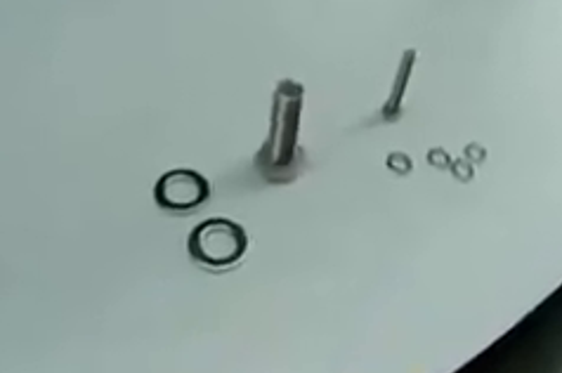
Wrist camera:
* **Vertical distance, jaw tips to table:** 12.9 centimetres.
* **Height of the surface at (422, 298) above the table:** 0.0 centimetres.
